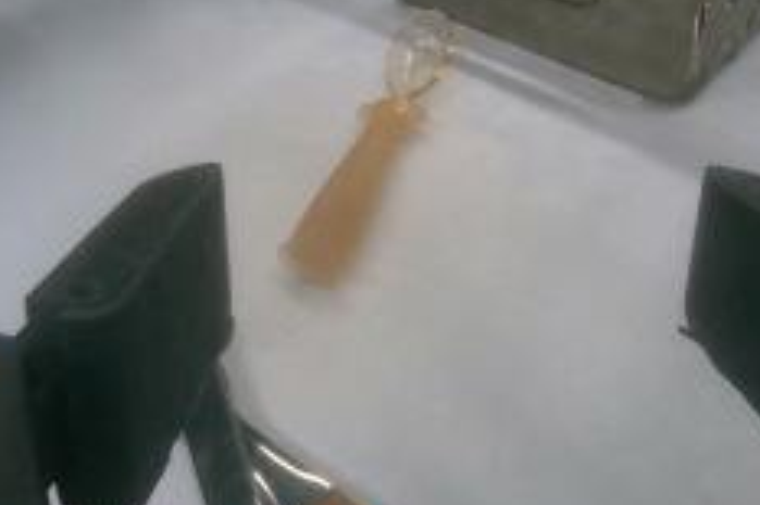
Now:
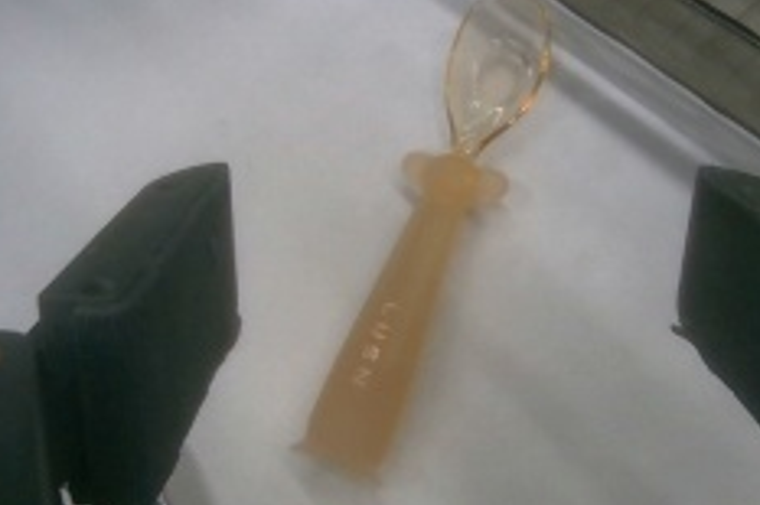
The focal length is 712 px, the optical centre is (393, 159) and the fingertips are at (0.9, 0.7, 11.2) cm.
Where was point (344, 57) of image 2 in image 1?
[317, 69]
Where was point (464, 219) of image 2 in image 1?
[396, 142]
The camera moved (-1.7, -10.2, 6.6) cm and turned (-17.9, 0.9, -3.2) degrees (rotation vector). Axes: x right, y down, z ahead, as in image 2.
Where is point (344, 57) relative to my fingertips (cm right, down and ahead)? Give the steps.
Match in image 1: (317, 69)
Lens distortion: small
Without the rotation = (317, 69) rotated by (17.9, -0.9, 3.2) degrees = (310, -180)
Disparity in y = -180 − 57 = -237 px
Pixels from centre = -180 − 159 = -339 px
Depth = (focal length × move down − pixels from centre × move ahead) / disparity = (712 × (-10.2) − (-339) × 6.6) / (-237) = (-7262.4 − (-2237.4)) / (-237) = -5025 / (-237) = 21.2 cm
Right of the camera = (x − centre x) × depth / focal length = (344 − 393) × 21.2 / 712 = -1.5 cm
Down from the camera = (y − centre y) × depth / focal length = (57 − 159) × 21.2 / 712 = -3.0 cm
Offset = (right, down, depth) − fingertips = (-1.5, -3.0, 21.2) − (0.9, 0.7, 11.2) = (-2.4, -3.7, 10.0) cm
If I closed now, would that point be between the fingertips? no
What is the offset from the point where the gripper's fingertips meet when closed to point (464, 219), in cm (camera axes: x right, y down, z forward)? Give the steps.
Match in image 1: (396, 142)
Lens distortion: small
Without the rotation = (396, 142) rotated by (17.9, -0.9, 3.2) degrees = (392, -90)
Disparity in y = -90 − 219 = -309 px
Pixels from centre = -90 − 159 = -249 px
Depth = (focal length × move down − pixels from centre × move ahead) / disparity = (712 × (-10.2) − (-249) × 6.6) / (-309) = (-7262.4 − (-1643.4)) / (-309) = -5619 / (-309) = 18.2 cm
Right of the camera = (x − centre x) × depth / focal length = (464 − 393) × 18.2 / 712 = 1.8 cm
Down from the camera = (y − centre y) × depth / focal length = (219 − 159) × 18.2 / 712 = 1.5 cm
Offset = (right, down, depth) − fingertips = (1.8, 1.5, 18.2) − (0.9, 0.7, 11.2) = (0.9, 0.8, 7.0) cm
If I closed now, would that point be between the fingertips? no
